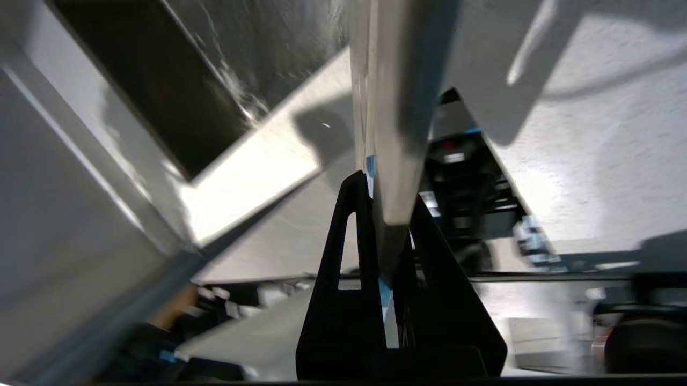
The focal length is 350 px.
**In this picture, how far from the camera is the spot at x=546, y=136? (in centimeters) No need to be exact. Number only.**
34

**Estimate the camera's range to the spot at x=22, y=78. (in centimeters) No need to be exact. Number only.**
65

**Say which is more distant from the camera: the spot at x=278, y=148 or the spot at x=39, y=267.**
spot at x=39, y=267

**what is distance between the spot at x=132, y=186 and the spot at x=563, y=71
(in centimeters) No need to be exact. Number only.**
77

